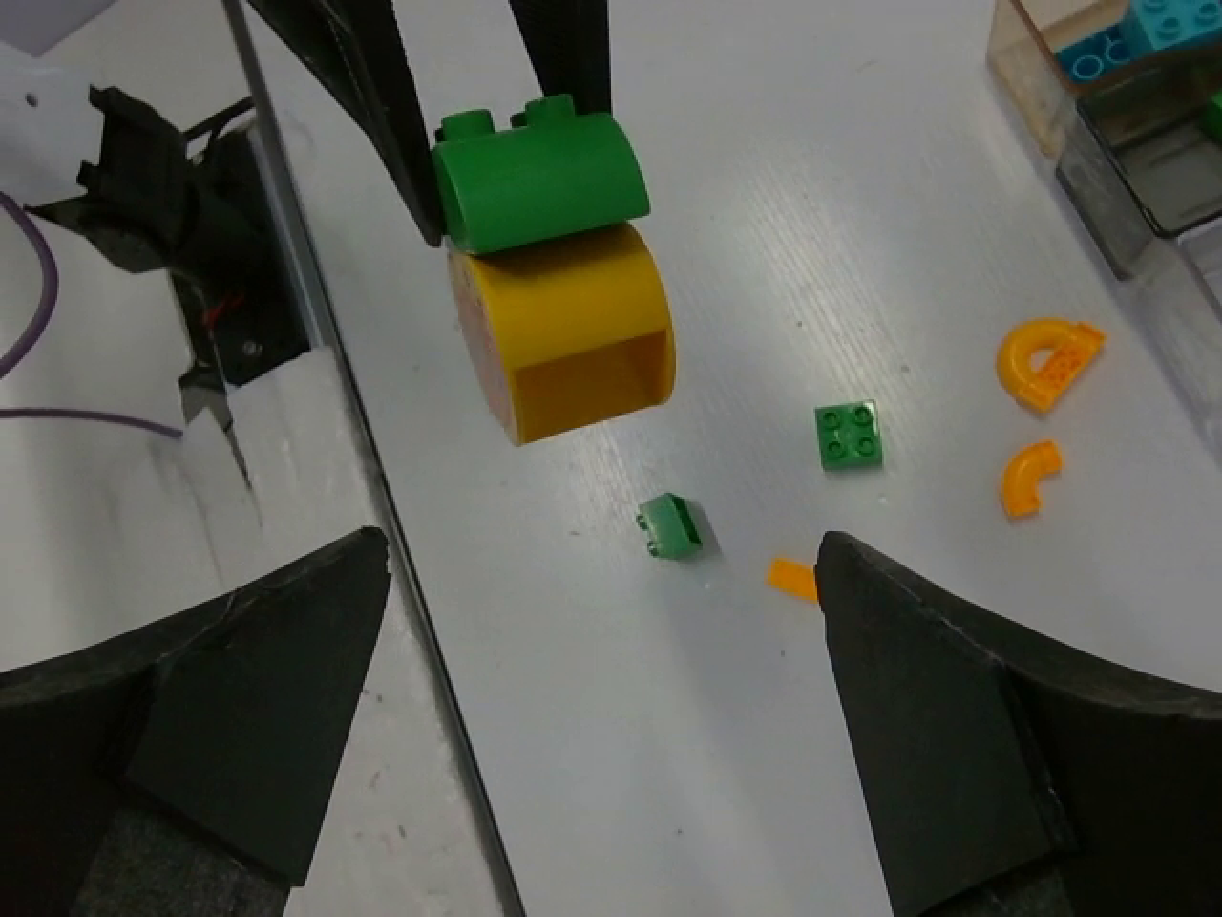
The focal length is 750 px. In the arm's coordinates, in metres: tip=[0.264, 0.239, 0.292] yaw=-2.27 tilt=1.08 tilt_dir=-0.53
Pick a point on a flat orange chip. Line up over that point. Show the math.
Flat orange chip: at (793, 575)
Going straight down, the gripper lands at: (771, 576)
Gap right in the picture ≈ 0.012 m
Gap up in the picture ≈ 0.000 m
Picture right, in the arm's axes = (cos(yaw), sin(yaw)) = (cos(-2.27), sin(-2.27)) = (-0.644, -0.765)
Picture up, in the arm's axes = (-sin(yaw), cos(yaw)) = (0.765, -0.644)
Move = gap right × picture right + gap up × picture up = 0.012 × (-0.644, -0.765) + 0.000 × (0.765, -0.644) = (-0.008, -0.009) m
Target = tip + move = (0.264, 0.239) + (-0.008, -0.009) = (0.256, 0.230) m
Length of the move = √((-0.008)² + (-0.009)²) = 0.012 m
Lined up already (within 0.02 m)? 0.012 < 0.02, so yes
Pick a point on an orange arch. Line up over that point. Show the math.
Orange arch: at (1049, 365)
Going straight down, the gripper lands at: (771, 576)
Gap right in the picture ≈ 0.145 m
Gap up in the picture ≈ 0.105 m
Picture right, in the arm's axes = (cos(yaw), sin(yaw)) = (cos(-2.27), sin(-2.27)) = (-0.644, -0.765)
Picture up, in the arm's axes = (-sin(yaw), cos(yaw)) = (0.765, -0.644)
Move = gap right × picture right + gap up × picture up = 0.145 × (-0.644, -0.765) + 0.105 × (0.765, -0.644) = (-0.013, -0.179) m
Target = tip + move = (0.264, 0.239) + (-0.013, -0.179) = (0.251, 0.060) m
Length of the move = √((-0.013)² + (-0.179)²) = 0.179 m
Lined up already (within 0.02 m)? 0.179 ≥ 0.02, so no
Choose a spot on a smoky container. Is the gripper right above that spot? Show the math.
Smoky container: at (1163, 176)
Going straight down, the gripper lands at: (771, 576)
Gap right in the picture ≈ 0.208 m
Gap up in the picture ≈ 0.203 m
Picture right, in the arm's axes = (cos(yaw), sin(yaw)) = (cos(-2.27), sin(-2.27)) = (-0.644, -0.765)
Picture up, in the arm's axes = (-sin(yaw), cos(yaw)) = (0.765, -0.644)
Move = gap right × picture right + gap up × picture up = 0.208 × (-0.644, -0.765) + 0.203 × (0.765, -0.644) = (0.021, -0.290) m
Target = tip + move = (0.264, 0.239) + (0.021, -0.290) = (0.285, -0.051) m
Length of the move = √(0.021² + (-0.290)²) = 0.291 m
Lined up (within 0.02 m)? 0.291 ≥ 0.02, so no
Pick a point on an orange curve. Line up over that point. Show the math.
Orange curve: at (1030, 480)
Going straight down, the gripper lands at: (771, 576)
Gap right in the picture ≈ 0.132 m
Gap up in the picture ≈ 0.047 m
Picture right, in the arm's axes = (cos(yaw), sin(yaw)) = (cos(-2.27), sin(-2.27)) = (-0.644, -0.765)
Picture up, in the arm's axes = (-sin(yaw), cos(yaw)) = (0.765, -0.644)
Move = gap right × picture right + gap up × picture up = 0.132 × (-0.644, -0.765) + 0.047 × (0.765, -0.644) = (-0.049, -0.131) m
Target = tip + move = (0.264, 0.239) + (-0.049, -0.131) = (0.215, 0.108) m
Length of the move = √((-0.049)² + (-0.131)²) = 0.140 m
Lined up already (within 0.02 m)? 0.140 ≥ 0.02, so no
